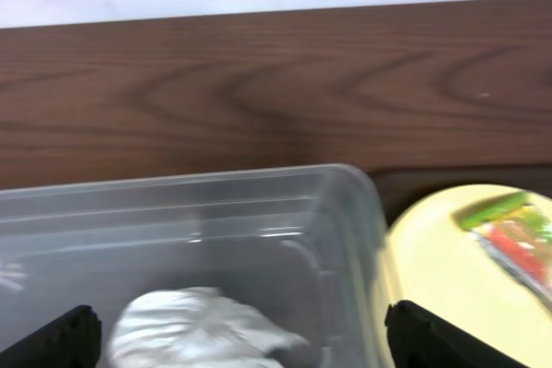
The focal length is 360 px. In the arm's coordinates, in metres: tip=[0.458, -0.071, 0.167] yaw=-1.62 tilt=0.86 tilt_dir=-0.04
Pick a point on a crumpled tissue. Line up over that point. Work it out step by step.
Crumpled tissue: at (200, 339)
Going straight down, the gripper lands at: (240, 336)
Gap right in the picture: about -0.026 m
Gap up in the picture: about -0.002 m
Picture right, in the arm's axes = (cos(yaw), sin(yaw)) = (cos(-1.62), sin(-1.62)) = (-0.049, -0.999)
Picture up, in the arm's axes = (-sin(yaw), cos(yaw)) = (0.999, -0.049)
Move = gap right * picture right + gap up * picture up = -0.026 * (-0.049, -0.999) + (-0.002) * (0.999, -0.049) = (-0.001, 0.026) m
New position = tip + move = (0.458, -0.071) + (-0.001, 0.026) = (0.457, -0.045) m
Length of the move = sqrt((-0.001)^2 + 0.026^2) = 0.026 m
Lined up before the move (within 0.02 m)? 0.026 >= 0.02, so no
